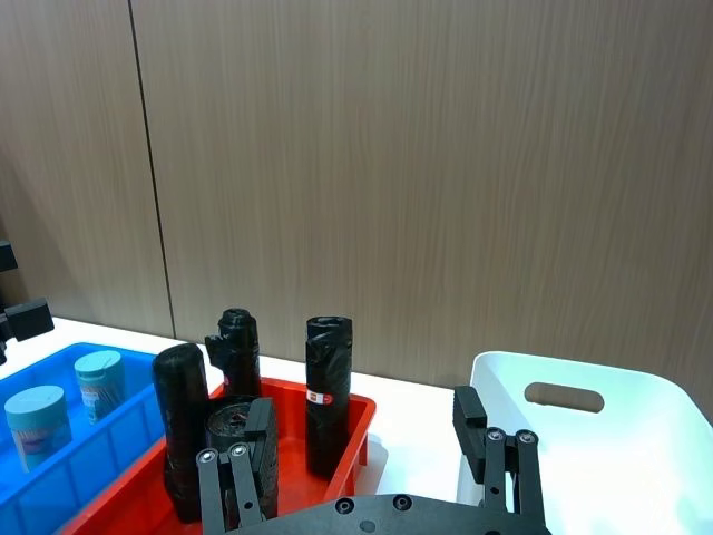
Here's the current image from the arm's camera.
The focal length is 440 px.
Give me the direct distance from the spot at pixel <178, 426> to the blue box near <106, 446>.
12.5 centimetres

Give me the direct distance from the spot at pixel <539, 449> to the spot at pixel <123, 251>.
67.0 centimetres

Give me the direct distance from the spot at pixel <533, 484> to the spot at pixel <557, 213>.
44.1 centimetres

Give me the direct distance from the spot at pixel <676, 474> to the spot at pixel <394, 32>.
52.9 centimetres

